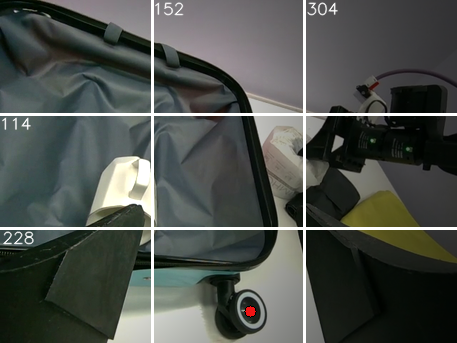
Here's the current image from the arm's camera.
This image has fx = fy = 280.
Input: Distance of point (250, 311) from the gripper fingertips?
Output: about 277 mm
